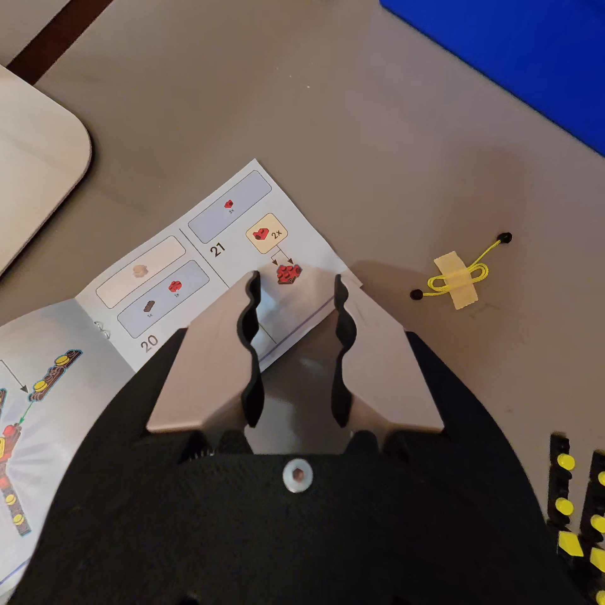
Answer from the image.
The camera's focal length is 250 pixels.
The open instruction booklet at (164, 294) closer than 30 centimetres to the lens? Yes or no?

yes

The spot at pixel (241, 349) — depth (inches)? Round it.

3

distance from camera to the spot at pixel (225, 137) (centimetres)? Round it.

16

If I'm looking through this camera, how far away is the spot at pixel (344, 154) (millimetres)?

163

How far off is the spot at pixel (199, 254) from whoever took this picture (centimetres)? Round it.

15

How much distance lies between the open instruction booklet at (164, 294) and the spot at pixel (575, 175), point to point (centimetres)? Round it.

27

